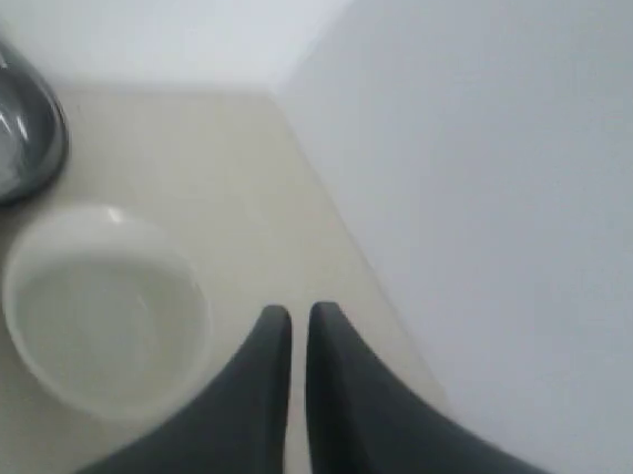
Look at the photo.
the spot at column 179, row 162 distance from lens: 21.6 in
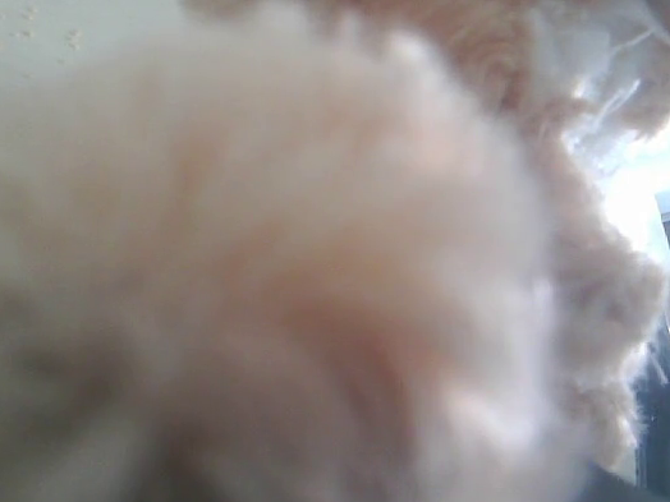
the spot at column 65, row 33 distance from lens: 9.7 in
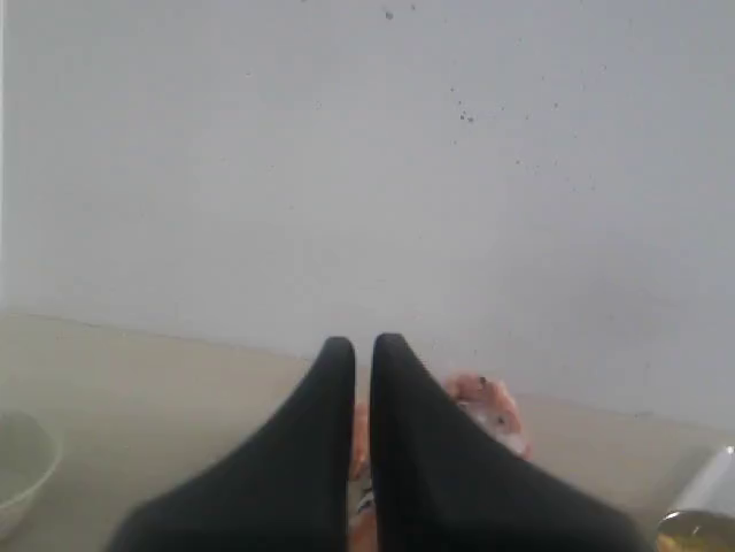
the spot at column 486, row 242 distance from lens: 25.1 in
